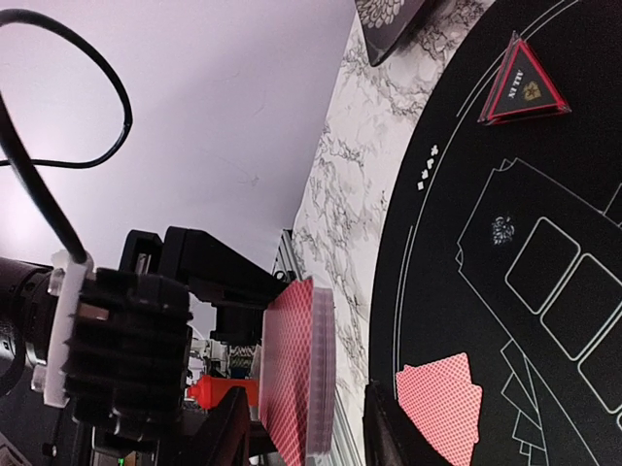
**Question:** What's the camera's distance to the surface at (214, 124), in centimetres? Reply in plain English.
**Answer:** Maybe 56 centimeters.

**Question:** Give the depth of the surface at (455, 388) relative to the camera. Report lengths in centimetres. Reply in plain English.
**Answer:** Roughly 20 centimeters.

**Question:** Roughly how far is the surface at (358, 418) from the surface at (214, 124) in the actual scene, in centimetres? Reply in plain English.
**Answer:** Approximately 50 centimeters.

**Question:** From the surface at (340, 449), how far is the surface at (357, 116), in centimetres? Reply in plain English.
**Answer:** Straight line: 41 centimeters.

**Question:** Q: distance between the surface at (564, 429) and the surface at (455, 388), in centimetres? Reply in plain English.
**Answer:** Estimated: 9 centimeters.

